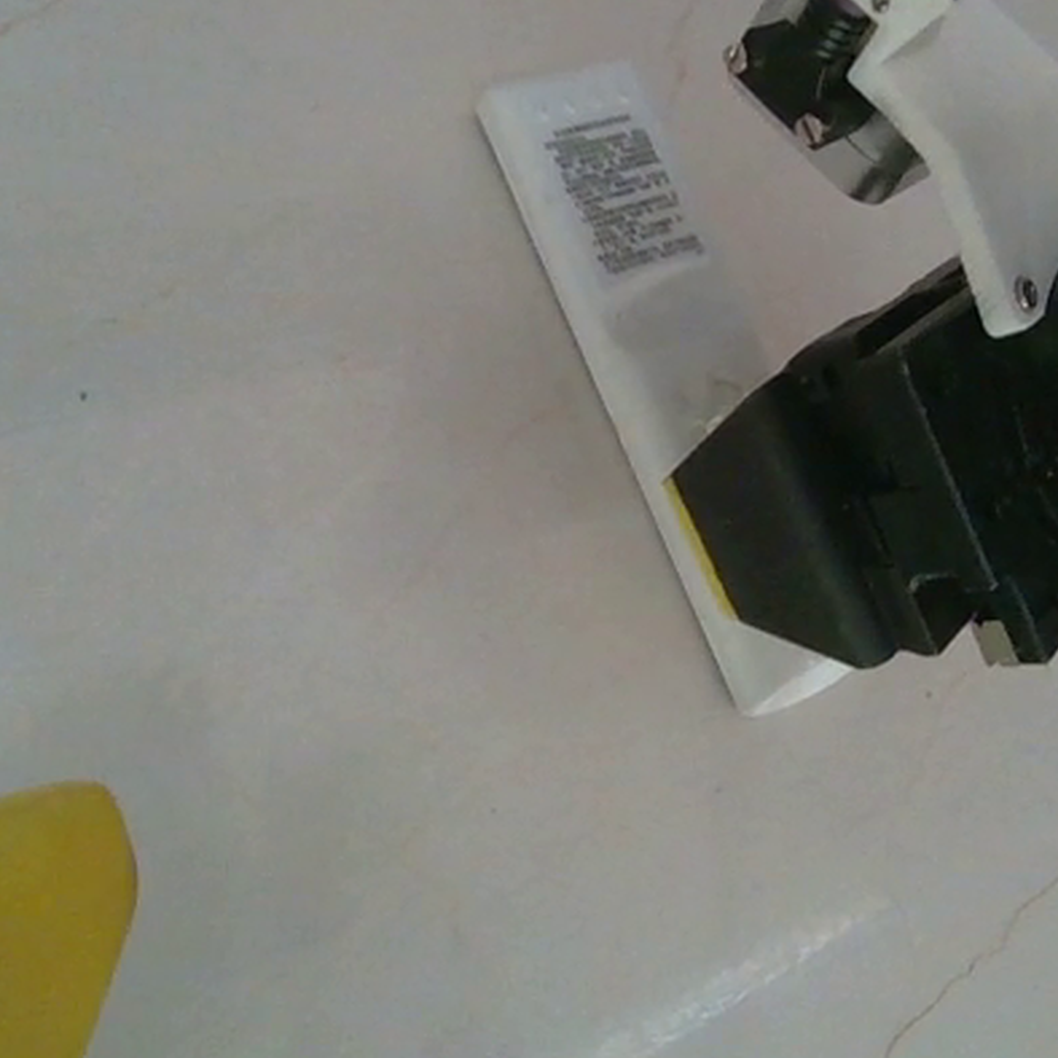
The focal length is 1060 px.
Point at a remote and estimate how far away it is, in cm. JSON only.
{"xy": [613, 256], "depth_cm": 27.8}
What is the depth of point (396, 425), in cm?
26.1
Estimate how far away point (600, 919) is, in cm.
25.3
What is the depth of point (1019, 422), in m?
0.179
